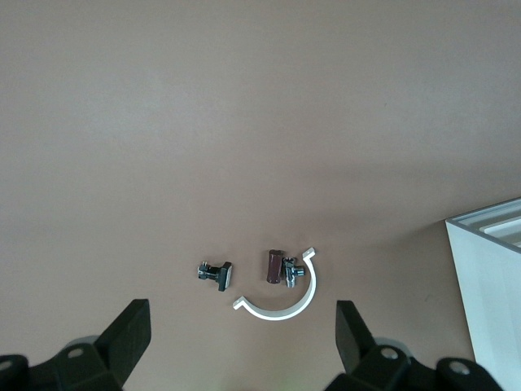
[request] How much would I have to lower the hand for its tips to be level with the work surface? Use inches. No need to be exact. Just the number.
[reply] 18
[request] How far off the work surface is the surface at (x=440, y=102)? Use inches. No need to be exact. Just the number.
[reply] 0
